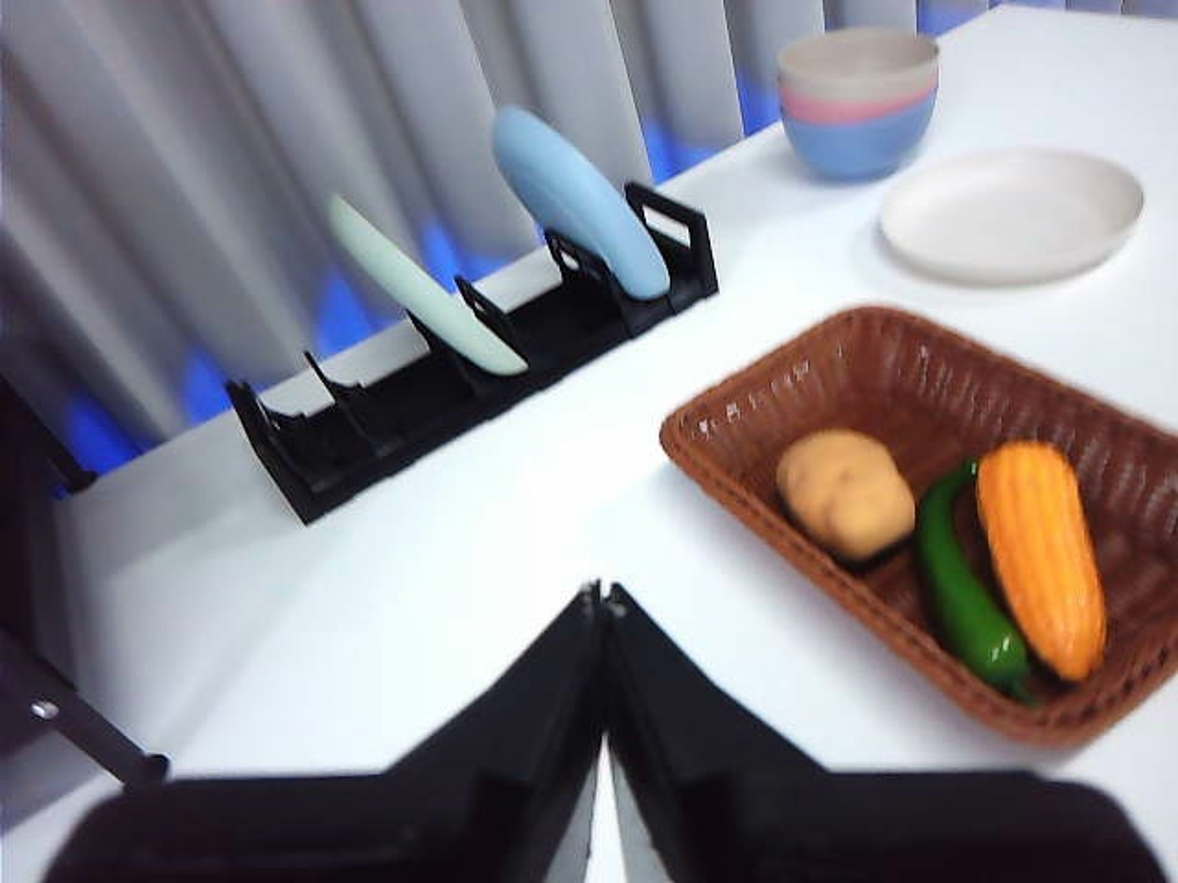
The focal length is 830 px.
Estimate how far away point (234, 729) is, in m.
0.512
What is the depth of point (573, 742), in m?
0.096
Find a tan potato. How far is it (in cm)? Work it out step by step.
Location: (845, 490)
Endpoints: (809, 434), (880, 552)
Span in pixels = √((880 − 809)² + (552 − 434)²) = 138 px
Actual span ≈ 8.0 cm
Depth = focal length × actual span ÷ span in pixels = 830 × 8.0 ÷ 138 = 48.1 cm
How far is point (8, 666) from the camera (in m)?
0.417
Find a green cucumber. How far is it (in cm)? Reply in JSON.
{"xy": [961, 593], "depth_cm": 41.0}
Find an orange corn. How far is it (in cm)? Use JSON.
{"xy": [1044, 558], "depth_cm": 39.8}
